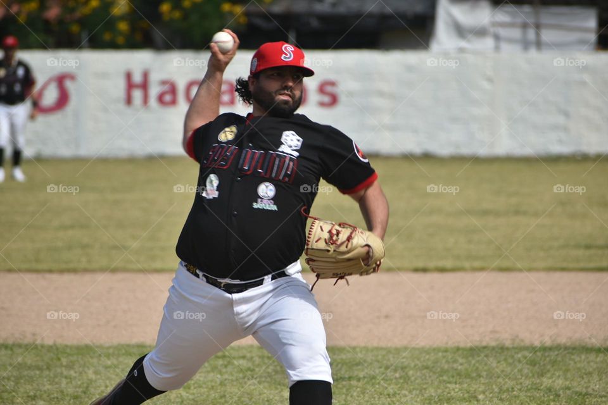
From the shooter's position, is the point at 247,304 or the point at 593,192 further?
the point at 593,192

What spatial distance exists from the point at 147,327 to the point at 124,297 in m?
1.95

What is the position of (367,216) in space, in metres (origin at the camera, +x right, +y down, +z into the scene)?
(0.30, 0.07, 7.33)

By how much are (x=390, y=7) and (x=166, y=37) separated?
6.93 metres

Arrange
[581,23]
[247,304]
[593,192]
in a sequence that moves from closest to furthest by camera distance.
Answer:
[247,304] < [593,192] < [581,23]

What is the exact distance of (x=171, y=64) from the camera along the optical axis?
37.8 m

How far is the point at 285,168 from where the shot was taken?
7.12 metres

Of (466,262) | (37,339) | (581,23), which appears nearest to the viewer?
(37,339)

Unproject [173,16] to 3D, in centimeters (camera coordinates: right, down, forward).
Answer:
(-369, -524, 4322)

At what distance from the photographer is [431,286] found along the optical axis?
15391 mm

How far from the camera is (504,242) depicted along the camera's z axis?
64.0ft

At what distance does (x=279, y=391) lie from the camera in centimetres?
982

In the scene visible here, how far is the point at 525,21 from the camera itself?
143 ft

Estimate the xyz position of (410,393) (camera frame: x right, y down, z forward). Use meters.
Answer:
(0.66, 1.19, 9.52)

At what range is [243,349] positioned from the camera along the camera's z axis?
11.8 metres

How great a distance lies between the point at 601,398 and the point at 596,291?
5.62 m

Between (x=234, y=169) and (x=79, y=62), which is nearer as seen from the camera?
(x=234, y=169)

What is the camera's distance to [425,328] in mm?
12648

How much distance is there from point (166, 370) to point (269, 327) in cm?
79

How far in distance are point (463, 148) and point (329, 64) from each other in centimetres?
393

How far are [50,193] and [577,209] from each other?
9.01m

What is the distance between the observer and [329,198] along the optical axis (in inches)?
1061
